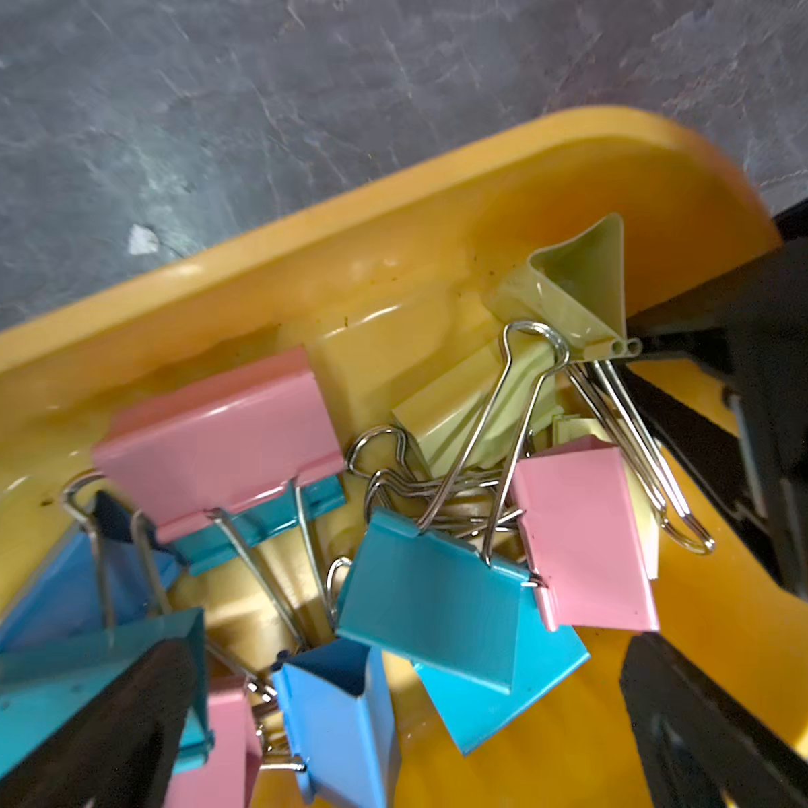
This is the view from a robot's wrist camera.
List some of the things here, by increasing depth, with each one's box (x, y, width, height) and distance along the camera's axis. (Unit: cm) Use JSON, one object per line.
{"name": "pink binder clip", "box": [92, 347, 253, 196], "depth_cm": 10.6}
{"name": "pink binder clip", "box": [164, 678, 99, 130], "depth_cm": 12.2}
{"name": "blue binder clip", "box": [337, 321, 252, 433], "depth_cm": 12.3}
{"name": "teal binder clip", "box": [337, 508, 195, 186], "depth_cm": 12.3}
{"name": "pink binder clip", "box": [512, 436, 147, 195], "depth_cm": 13.2}
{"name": "teal binder clip", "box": [166, 476, 179, 100], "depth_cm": 13.4}
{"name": "teal binder clip", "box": [414, 594, 176, 161], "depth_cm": 13.9}

